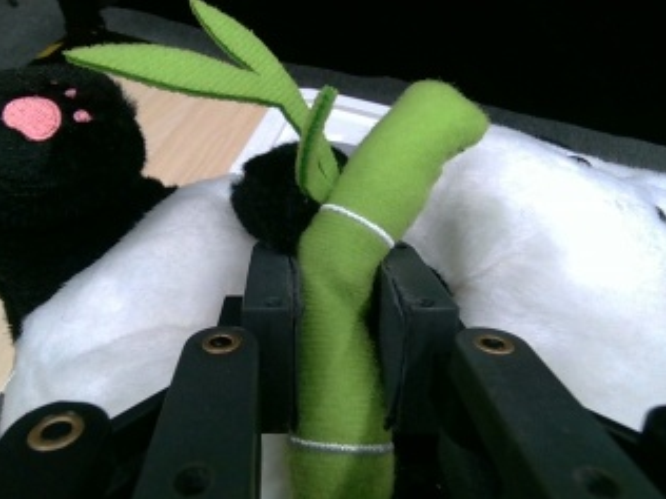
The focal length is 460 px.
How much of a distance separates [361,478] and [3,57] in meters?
1.97

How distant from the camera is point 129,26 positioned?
1.49m

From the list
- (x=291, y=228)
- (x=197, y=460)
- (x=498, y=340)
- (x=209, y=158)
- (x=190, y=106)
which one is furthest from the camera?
(x=190, y=106)

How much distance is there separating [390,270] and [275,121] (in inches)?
15.23

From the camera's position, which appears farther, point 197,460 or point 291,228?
point 291,228

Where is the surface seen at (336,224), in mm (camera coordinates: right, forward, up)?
(0, 88, 5)

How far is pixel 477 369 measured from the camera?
0.07m

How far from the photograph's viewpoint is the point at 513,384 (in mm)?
62

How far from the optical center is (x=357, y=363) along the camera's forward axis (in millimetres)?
85

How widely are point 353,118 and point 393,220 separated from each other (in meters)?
0.39

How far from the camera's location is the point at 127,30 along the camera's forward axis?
146.9 centimetres

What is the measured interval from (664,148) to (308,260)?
1.73m

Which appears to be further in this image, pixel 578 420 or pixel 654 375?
pixel 654 375

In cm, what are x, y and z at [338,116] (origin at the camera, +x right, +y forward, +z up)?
(0.4, 45.8, 13.2)

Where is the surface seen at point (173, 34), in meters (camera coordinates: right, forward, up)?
(-0.530, 1.475, 0.716)

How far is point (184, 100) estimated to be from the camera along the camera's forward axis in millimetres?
465

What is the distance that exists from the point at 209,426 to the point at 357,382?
3.7cm

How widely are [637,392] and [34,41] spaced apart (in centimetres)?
204.4

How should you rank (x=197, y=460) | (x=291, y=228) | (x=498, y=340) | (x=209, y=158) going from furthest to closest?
1. (x=209, y=158)
2. (x=291, y=228)
3. (x=498, y=340)
4. (x=197, y=460)

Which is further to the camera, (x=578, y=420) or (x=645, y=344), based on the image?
(x=645, y=344)

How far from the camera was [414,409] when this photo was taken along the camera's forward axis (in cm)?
7.8

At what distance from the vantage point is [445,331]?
75 millimetres

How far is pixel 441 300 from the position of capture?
7.7cm
